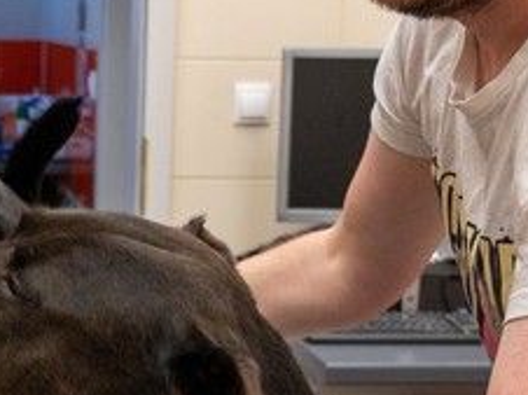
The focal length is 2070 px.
<question>Measure the medical monitor at [321, 129] to the keyboard at [407, 328], straight line.</question>
<answer>about 0.34 metres</answer>
<question>Quick check: how far is the surface at [213, 78] from the surface at [295, 45]?</question>
<answer>about 0.14 metres</answer>
<question>Which is nearer to us in this shot, the surface at [356, 272] or the medical monitor?</question>
<answer>the surface at [356, 272]</answer>
